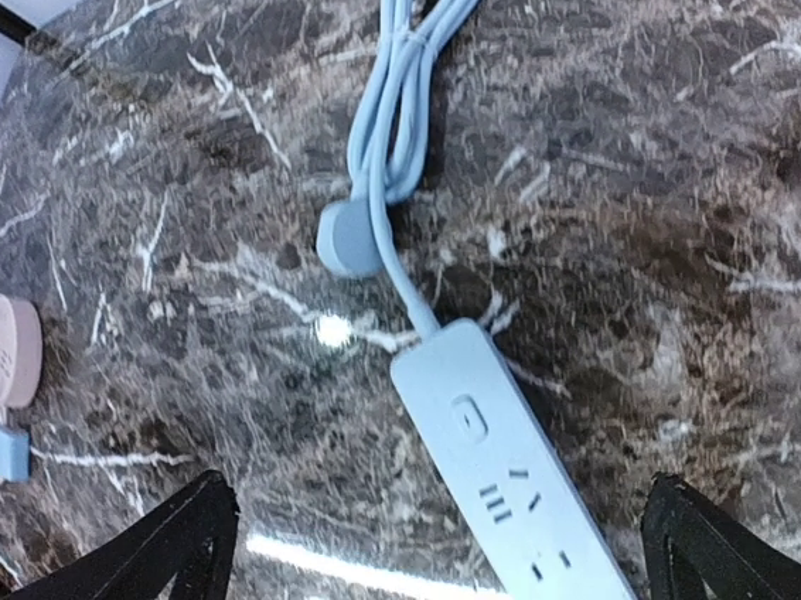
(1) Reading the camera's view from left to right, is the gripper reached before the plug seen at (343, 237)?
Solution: No
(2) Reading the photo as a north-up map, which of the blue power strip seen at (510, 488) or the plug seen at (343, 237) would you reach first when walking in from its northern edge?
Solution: The plug
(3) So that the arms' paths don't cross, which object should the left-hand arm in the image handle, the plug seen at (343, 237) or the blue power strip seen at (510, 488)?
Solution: The plug
